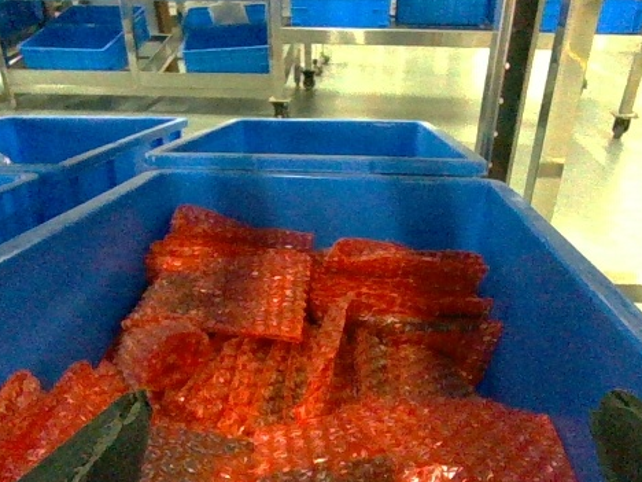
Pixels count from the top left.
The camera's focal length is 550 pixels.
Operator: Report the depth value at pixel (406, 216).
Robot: roughly 21.6 inches
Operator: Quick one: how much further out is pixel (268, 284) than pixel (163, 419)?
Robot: roughly 5.8 inches
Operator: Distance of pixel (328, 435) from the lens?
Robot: roughly 10.8 inches
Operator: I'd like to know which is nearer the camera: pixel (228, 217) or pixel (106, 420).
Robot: pixel (106, 420)
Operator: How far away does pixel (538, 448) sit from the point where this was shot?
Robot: roughly 10.4 inches
